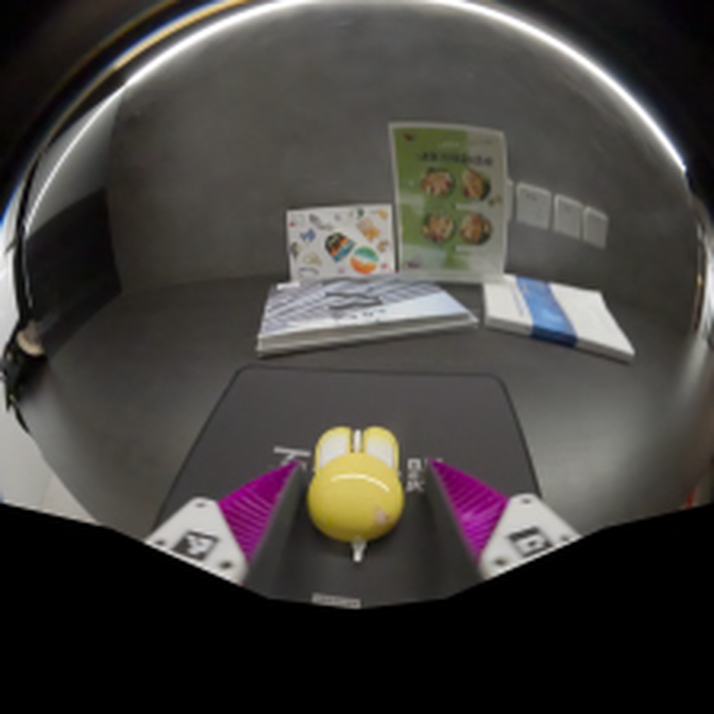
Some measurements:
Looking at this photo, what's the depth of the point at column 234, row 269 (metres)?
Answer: 0.617 m.
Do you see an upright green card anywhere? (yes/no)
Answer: Yes.
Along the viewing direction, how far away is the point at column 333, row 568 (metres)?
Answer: 0.137 m.
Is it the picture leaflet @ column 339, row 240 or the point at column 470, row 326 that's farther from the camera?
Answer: The picture leaflet @ column 339, row 240.
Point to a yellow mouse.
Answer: column 355, row 482
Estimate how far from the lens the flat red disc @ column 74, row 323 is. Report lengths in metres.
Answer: I don't see the flat red disc anywhere in the frame.
